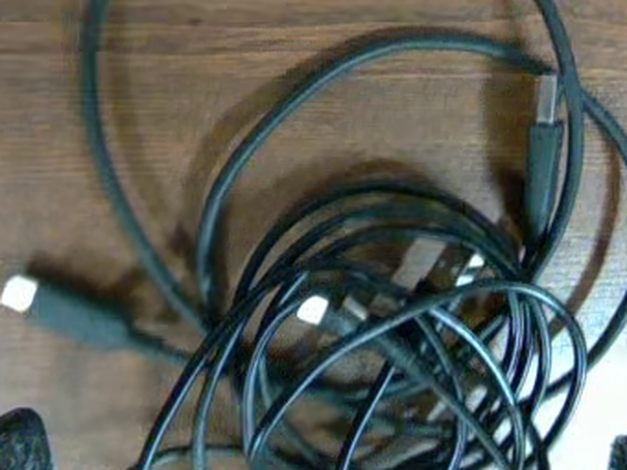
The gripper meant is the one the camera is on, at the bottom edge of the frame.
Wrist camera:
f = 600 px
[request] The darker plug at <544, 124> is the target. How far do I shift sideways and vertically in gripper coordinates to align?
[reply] Right by 2.2 inches, up by 1.1 inches.
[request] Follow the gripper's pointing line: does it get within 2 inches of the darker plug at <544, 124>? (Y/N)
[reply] N.
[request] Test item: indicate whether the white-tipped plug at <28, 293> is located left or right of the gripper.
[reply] Left.
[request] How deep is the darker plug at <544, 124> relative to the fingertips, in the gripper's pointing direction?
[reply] ~3.6 inches.
